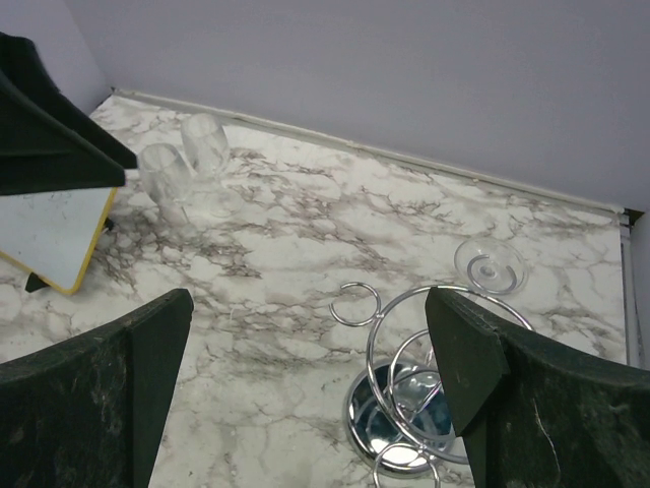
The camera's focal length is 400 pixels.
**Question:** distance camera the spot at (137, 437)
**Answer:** About 104 mm.

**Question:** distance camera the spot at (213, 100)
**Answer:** About 889 mm.

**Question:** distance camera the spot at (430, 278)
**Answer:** About 647 mm.

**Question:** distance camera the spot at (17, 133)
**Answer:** About 232 mm.

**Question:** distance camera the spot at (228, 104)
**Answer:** About 882 mm.

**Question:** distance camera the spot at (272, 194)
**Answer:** About 752 mm.

